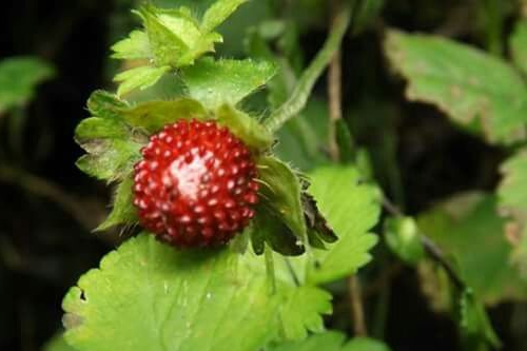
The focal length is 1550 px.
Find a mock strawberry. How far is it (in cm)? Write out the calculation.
Pixel: (195, 184)
Edge pixels: (189, 121), (201, 246)
Size in the image = √((201 - 189)² + (246 - 121)²) = 126 px
Physical size ≈ 1.1 cm
Depth = focal length × physical size / size in the image = 1550 × 1.1 / 126 = 13.5 cm
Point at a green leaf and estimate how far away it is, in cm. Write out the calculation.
Pixel: (345, 220)
Edge pixels: (339, 277), (347, 166)
Size in the image = √((347 - 339)² + (277 - 166)²) = 111 px
Physical size ≈ 1.2 cm
Depth = focal length × physical size / size in the image = 1550 × 1.2 / 111 = 16.8 cm
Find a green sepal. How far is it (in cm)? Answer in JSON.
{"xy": [279, 209], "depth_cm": 14.1}
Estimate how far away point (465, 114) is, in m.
0.200
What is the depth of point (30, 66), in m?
0.235
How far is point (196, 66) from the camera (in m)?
0.146
